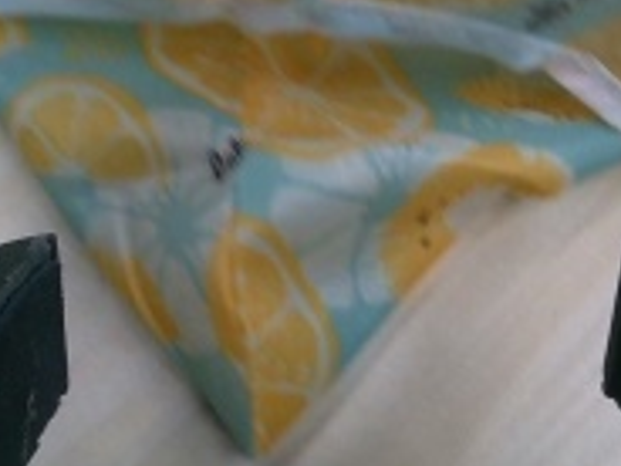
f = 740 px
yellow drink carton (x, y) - no yellow drink carton visible
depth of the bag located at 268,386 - 11.4 centimetres
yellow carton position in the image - yellow carton not found
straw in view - no
